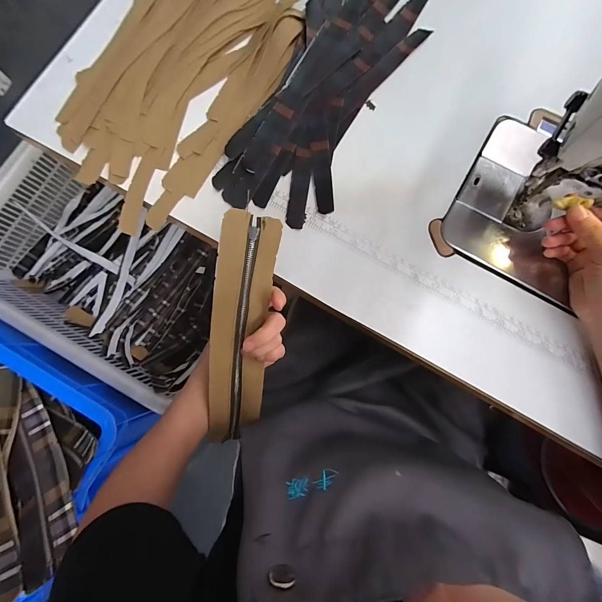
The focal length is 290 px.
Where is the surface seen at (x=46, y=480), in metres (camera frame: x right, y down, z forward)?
(-0.286, 0.202, 0.331)

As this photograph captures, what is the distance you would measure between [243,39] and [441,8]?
25.2cm

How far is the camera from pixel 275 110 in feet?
1.089

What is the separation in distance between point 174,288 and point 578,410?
1.866 feet

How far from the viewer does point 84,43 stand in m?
0.370

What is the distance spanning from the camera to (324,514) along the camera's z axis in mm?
196

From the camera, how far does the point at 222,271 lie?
258mm

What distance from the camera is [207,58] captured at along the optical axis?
0.356 meters

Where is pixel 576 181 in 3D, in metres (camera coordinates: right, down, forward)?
(0.234, -0.101, 0.250)

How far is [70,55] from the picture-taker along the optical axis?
0.369m

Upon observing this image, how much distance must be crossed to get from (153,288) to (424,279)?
16.98 inches

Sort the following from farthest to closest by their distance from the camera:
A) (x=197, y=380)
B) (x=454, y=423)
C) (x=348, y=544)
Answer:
(x=454, y=423) > (x=197, y=380) > (x=348, y=544)

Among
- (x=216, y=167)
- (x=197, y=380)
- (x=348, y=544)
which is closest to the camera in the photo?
(x=348, y=544)

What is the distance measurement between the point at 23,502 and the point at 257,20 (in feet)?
2.044

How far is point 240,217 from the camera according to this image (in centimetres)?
24.7

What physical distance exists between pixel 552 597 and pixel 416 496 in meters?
0.083

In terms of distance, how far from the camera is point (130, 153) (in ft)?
1.124

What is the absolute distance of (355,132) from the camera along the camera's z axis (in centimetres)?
34.8

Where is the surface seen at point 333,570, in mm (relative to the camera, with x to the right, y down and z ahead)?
(18, 150, 164)

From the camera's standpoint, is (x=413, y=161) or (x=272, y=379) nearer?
(x=413, y=161)

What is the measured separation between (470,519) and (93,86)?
565mm

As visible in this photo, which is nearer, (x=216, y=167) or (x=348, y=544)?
(x=348, y=544)

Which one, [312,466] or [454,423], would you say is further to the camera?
[454,423]
